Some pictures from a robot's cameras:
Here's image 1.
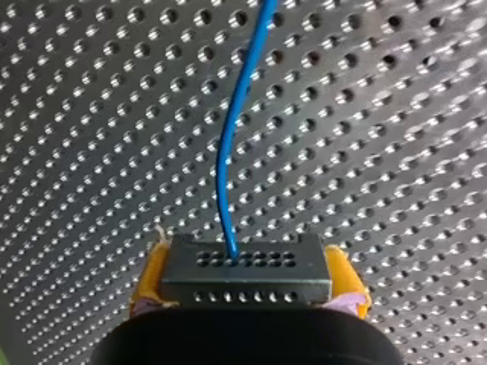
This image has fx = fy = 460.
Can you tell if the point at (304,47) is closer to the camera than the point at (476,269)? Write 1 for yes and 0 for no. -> 1
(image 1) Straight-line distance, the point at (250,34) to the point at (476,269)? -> It comes to 8.4 inches.
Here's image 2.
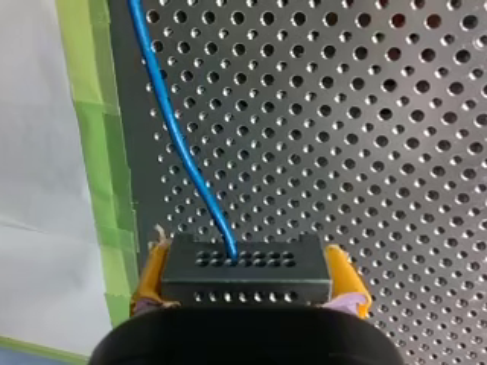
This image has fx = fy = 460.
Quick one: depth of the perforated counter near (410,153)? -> I'd say 12.7 inches.
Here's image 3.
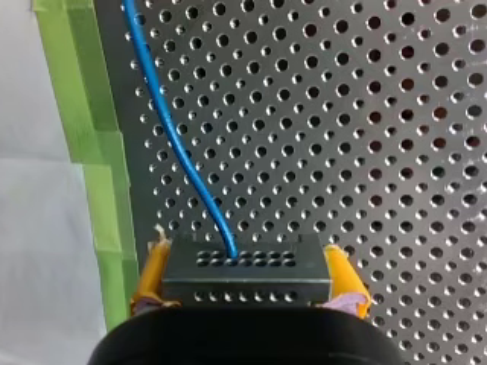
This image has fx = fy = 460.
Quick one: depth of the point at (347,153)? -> About 12.8 inches.
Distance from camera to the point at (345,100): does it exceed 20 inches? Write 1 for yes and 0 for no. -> 0
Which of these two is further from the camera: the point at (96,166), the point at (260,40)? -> My answer is the point at (96,166).
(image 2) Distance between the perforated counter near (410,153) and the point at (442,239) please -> approx 3.1 inches
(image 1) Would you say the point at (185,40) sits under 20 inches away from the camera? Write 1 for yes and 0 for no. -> 1
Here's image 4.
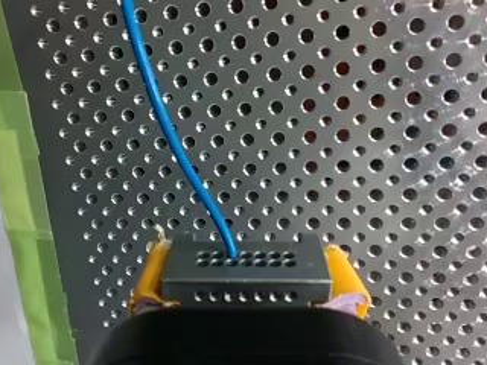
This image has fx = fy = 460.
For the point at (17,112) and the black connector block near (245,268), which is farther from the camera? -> The more distant is the point at (17,112).
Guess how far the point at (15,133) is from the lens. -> Around 13.0 inches.
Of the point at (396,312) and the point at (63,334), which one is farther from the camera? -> Probably the point at (63,334).
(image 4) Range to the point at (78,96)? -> It's roughly 12.2 inches from the lens.
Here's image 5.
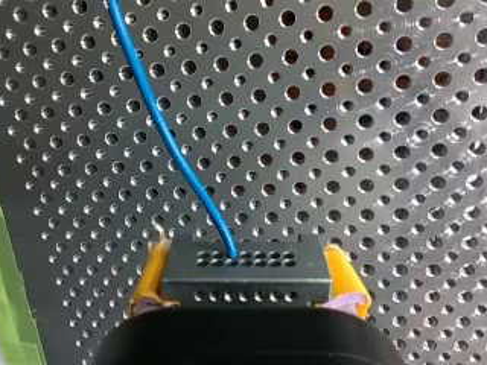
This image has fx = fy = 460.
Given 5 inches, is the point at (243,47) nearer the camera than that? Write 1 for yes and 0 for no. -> 0
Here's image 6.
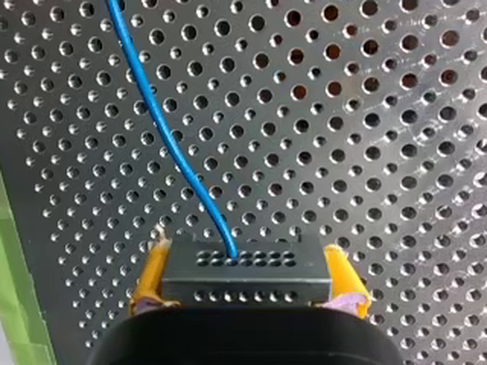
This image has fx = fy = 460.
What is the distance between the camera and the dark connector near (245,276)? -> The dark connector near (245,276) sits about 4.2 inches away.
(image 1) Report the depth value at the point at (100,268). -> Somewhere near 15.8 inches.
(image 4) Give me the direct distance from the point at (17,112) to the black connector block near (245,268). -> Roughly 10.9 inches in a straight line.
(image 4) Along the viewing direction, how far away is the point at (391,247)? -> Roughly 12.0 inches.
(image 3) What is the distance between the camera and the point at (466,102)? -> 11.6 inches, roughly.
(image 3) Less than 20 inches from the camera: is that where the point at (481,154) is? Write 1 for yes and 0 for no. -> 1
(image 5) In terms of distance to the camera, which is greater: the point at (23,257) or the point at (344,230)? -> The point at (23,257) is further away.
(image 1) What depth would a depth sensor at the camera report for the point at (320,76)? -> 10.2 inches.
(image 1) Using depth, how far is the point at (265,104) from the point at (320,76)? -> Looks like 1.4 inches.
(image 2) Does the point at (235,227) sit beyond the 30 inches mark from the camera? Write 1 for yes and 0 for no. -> 0
